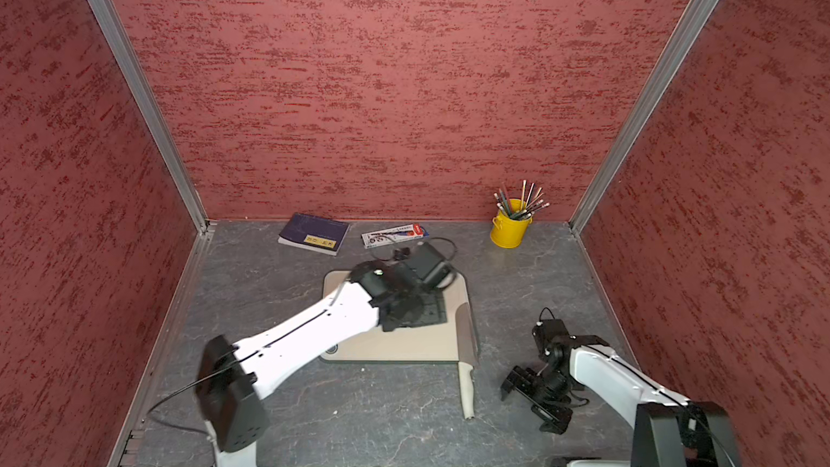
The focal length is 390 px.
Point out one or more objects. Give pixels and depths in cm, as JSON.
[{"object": "yellow pen bucket", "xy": [508, 233], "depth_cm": 112.9}, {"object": "pens in bucket", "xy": [532, 199], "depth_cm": 110.6}, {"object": "dark purple book", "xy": [317, 234], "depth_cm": 118.4}]
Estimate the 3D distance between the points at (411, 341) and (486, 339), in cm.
19.2
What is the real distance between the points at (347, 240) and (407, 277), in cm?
62.7
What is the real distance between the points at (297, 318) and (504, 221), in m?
0.784
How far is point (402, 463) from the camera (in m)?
0.802
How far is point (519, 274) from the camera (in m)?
1.118
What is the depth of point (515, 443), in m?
0.827
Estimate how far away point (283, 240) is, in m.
1.165
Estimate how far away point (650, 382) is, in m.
0.521
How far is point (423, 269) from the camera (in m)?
0.589
